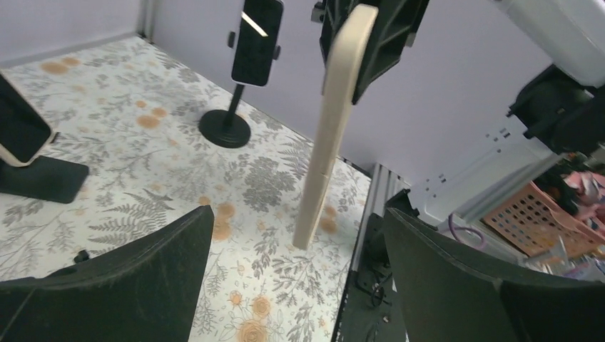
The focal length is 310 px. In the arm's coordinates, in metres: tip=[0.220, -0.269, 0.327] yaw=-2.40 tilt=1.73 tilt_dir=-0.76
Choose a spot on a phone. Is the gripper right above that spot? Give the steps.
Phone: pixel (248, 44)
Where the gripper would land: below the image
Offset right in the image ~ -0.061 m
Offset up in the image ~ 0.433 m
Image right, in the arm's axes = (cos(yaw), sin(yaw)) = (cos(-2.40), sin(-2.40)) = (-0.737, -0.675)
Image up, in the arm's axes = (-sin(yaw), cos(yaw)) = (0.675, -0.737)
Move = offset right * image right + offset up * image up = -0.061 * (-0.737, -0.675) + 0.433 * (0.675, -0.737) = (0.337, -0.278) m
New position = tip + move = (0.220, -0.269) + (0.337, -0.278) = (0.557, -0.547) m
Length of the move = sqrt(0.337**2 + (-0.278)**2) = 0.437 m
Lined up (within 0.02 m)? 0.437 >= 0.02, so no
